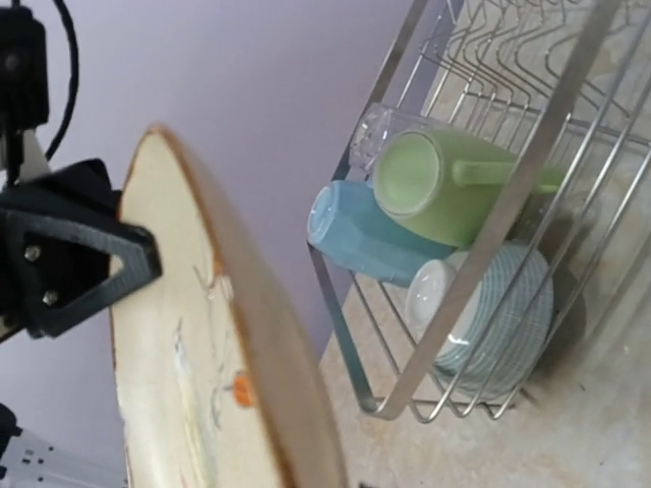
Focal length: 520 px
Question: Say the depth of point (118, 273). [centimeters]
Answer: About 19.3 centimeters

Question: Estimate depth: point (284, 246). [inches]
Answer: About 28.9 inches

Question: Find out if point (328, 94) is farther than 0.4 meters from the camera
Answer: Yes

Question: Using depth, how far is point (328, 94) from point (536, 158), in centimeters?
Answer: About 51.1 centimeters

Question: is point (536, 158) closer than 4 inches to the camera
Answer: No

